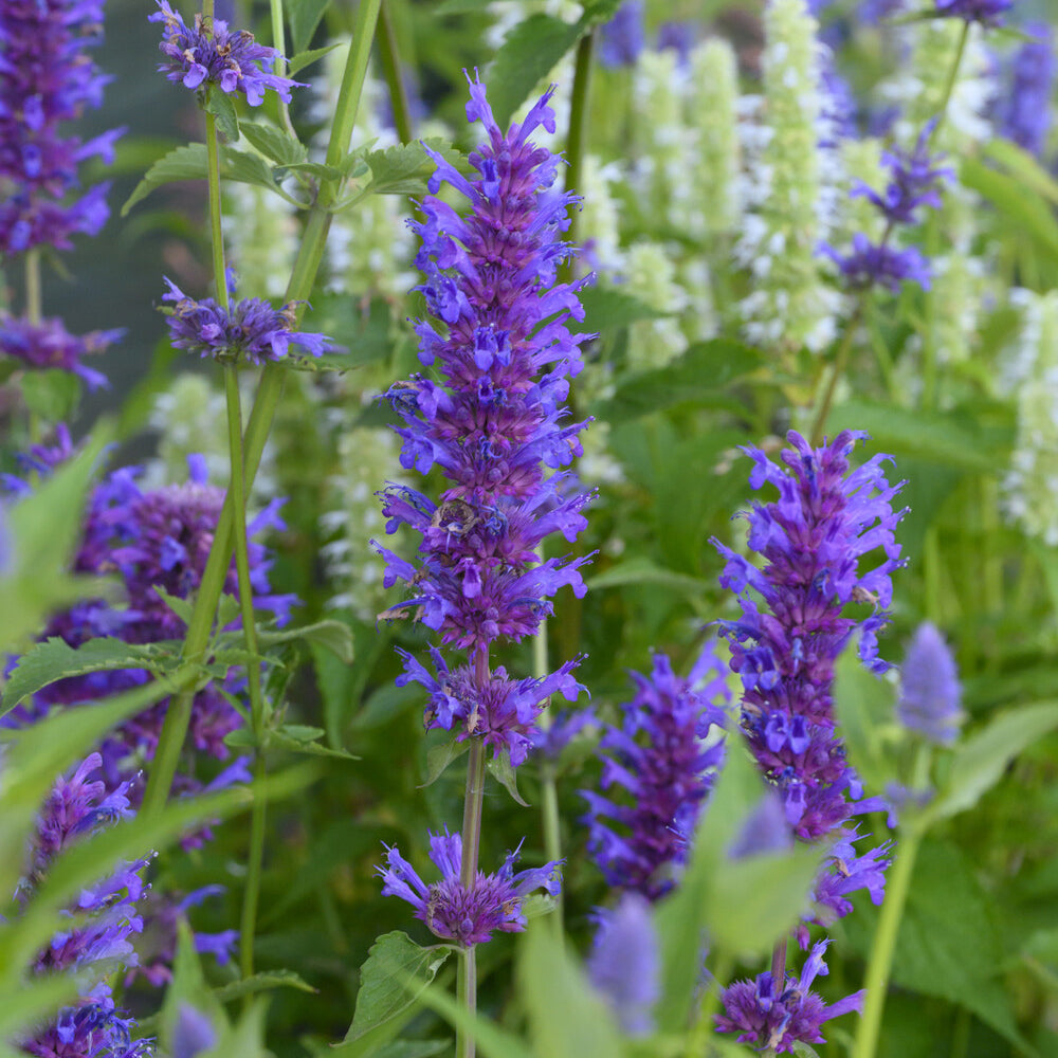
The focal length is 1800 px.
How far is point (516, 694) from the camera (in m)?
0.401
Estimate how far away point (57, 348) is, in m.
0.583
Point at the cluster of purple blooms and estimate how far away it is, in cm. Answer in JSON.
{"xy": [491, 472], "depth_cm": 39.6}
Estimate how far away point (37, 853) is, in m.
0.384
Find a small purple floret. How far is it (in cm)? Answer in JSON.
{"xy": [462, 901], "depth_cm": 39.7}
